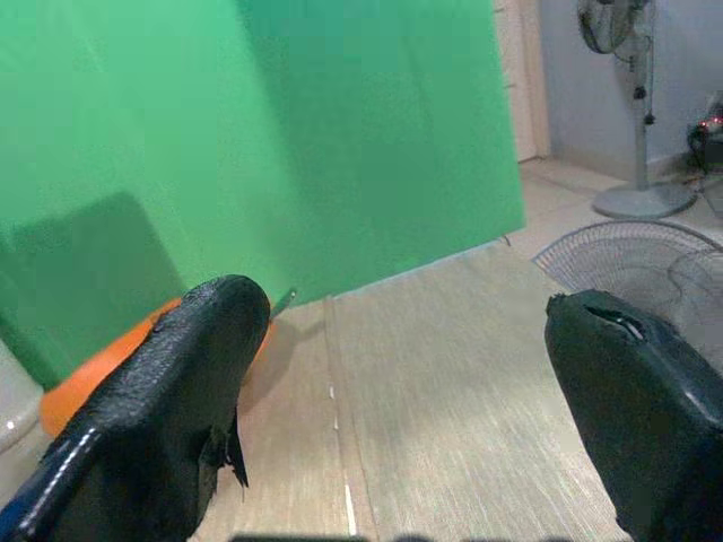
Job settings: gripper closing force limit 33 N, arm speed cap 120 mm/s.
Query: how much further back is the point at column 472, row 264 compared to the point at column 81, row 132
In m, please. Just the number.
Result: 0.080
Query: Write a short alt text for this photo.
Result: Black gripper fingers above a wooden tabletop
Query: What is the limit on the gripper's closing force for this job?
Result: The gripper's closing force is limited to 33 N.
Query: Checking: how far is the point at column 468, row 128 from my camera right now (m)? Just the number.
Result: 0.472
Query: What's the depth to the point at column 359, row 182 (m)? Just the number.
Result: 0.475
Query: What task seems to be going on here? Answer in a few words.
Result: Unclear; the open gripper holds nothing
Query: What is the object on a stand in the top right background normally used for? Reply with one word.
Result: Cooling
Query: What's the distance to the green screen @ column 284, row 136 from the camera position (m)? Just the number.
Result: 0.445
